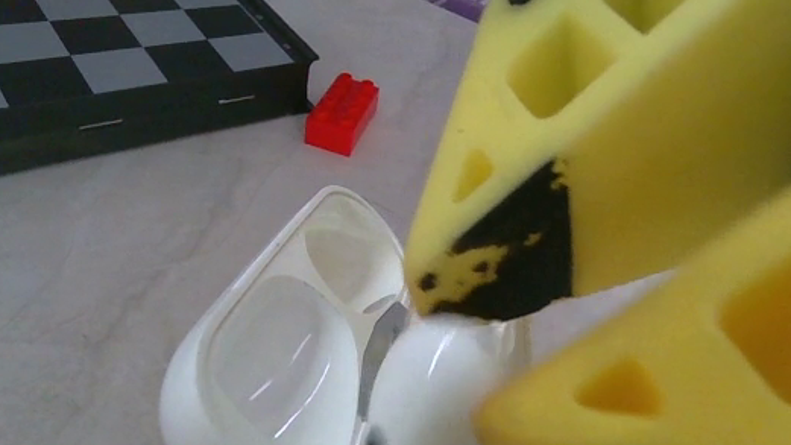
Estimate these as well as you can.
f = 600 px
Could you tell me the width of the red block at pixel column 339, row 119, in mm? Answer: Approx. 34 millimetres
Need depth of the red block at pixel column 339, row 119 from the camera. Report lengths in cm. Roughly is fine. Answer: Approx. 39 centimetres
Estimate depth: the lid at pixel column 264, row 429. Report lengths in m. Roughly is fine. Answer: Approx. 0.06 metres
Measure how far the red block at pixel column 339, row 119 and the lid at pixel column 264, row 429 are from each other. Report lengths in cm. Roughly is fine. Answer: Approx. 36 centimetres
